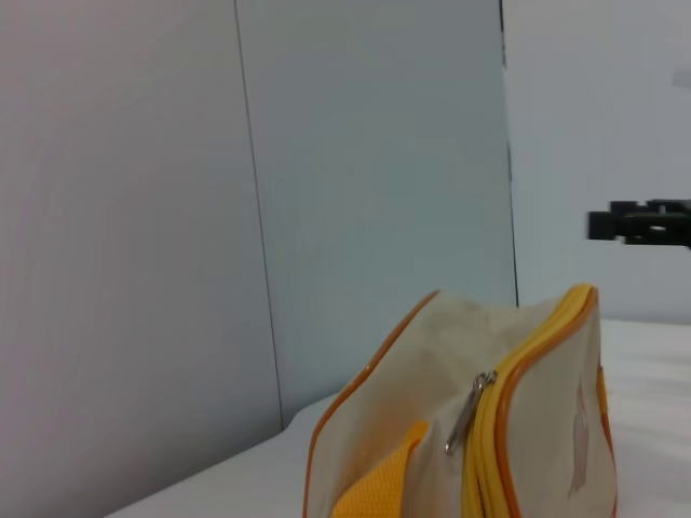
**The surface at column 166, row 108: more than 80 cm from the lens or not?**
No

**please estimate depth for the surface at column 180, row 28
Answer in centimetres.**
47.8 cm

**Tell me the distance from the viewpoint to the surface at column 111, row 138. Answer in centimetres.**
44.1 cm

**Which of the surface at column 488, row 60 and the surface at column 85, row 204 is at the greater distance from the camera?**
The surface at column 488, row 60

